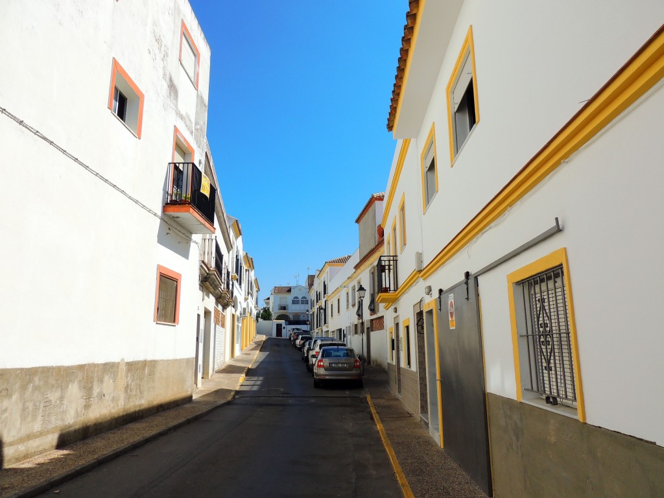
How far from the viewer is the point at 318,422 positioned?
11.0 m

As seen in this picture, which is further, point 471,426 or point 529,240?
point 471,426

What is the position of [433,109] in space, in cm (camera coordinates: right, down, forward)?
(180, -248, 870)

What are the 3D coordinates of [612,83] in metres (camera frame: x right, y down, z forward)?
(1.63, -0.96, 2.85)

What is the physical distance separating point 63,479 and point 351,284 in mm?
26863

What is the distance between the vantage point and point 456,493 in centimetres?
568

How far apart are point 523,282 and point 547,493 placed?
1.80m

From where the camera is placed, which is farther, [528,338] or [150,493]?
[150,493]

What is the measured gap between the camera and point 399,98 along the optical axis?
9.12m

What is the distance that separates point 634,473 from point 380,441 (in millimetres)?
6737

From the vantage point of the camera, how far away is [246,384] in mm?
18344

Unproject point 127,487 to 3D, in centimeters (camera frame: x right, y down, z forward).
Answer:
(-249, 290, 596)

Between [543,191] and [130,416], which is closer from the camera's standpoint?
[543,191]

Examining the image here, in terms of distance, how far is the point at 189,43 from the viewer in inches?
539

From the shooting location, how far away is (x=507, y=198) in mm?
4758

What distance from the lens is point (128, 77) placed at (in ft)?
31.6

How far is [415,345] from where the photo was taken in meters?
10.8

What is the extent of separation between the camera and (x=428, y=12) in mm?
6770

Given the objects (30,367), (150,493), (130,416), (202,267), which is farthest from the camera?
(202,267)

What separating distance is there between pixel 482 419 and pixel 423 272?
4.32 metres

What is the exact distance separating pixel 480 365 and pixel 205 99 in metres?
12.3

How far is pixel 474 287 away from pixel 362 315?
2171cm

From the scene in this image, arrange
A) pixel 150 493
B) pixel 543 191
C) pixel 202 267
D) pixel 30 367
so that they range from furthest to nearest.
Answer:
pixel 202 267 > pixel 30 367 > pixel 150 493 > pixel 543 191
